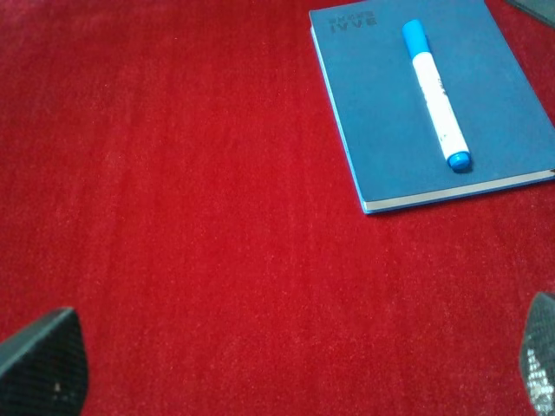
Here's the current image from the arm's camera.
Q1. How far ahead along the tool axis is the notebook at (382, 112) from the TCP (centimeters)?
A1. The notebook at (382, 112) is 30.8 cm ahead.

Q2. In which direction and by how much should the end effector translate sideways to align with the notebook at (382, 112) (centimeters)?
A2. My estimate is 7.7 cm to the right.

